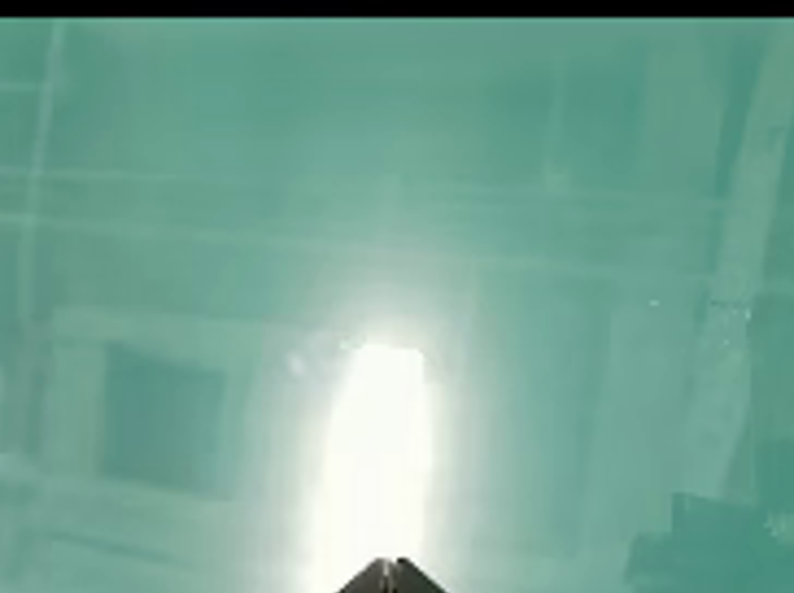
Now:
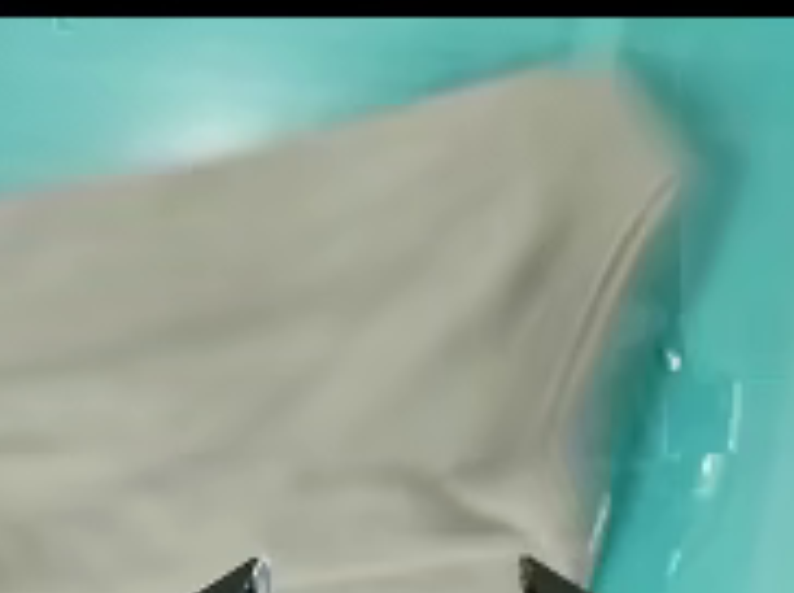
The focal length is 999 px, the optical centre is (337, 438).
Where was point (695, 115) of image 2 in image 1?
out of view
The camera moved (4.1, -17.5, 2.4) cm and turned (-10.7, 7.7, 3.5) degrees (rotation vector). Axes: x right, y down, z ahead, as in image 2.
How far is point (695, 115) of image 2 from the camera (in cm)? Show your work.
Match in image 1: out of view, so can't triangulate
Depth ≈ 30.0 cm
